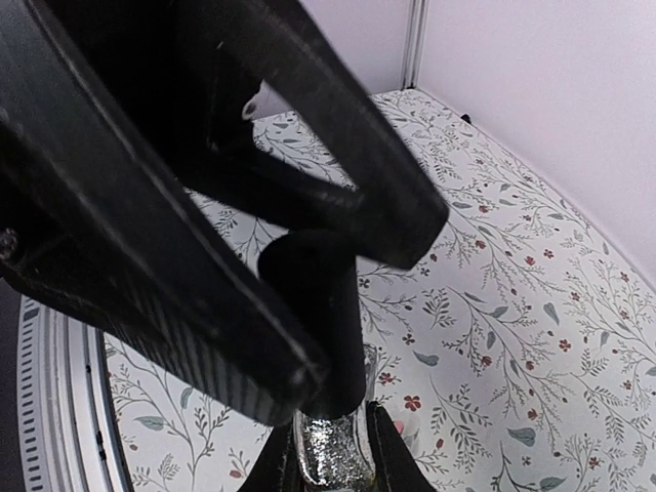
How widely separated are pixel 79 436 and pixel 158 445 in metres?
0.094

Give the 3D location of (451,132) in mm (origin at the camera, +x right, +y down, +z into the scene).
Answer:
(235, -213, 620)

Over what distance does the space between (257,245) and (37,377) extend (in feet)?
1.066

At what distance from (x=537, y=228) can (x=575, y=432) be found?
0.973 ft

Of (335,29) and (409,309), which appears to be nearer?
(409,309)

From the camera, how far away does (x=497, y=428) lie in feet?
0.904

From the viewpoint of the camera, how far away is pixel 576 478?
0.752 feet

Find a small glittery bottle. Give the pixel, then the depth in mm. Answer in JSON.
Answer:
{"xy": [330, 451], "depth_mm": 69}

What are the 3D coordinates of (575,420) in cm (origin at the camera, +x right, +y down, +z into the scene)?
(25.9, 18.6, 27.0)

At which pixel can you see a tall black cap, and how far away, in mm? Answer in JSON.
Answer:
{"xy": [318, 308], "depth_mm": 50}

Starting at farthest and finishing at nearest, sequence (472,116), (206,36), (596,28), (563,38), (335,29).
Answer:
1. (472,116)
2. (335,29)
3. (563,38)
4. (596,28)
5. (206,36)

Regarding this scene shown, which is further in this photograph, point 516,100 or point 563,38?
point 516,100

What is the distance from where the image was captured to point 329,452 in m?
0.068

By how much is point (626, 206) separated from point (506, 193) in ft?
0.696

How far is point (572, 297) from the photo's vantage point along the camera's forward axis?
0.373 m

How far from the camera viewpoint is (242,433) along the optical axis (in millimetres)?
277

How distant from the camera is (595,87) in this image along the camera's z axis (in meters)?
0.396

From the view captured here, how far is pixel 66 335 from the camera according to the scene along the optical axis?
32.5cm

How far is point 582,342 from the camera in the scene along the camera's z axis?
0.330 m
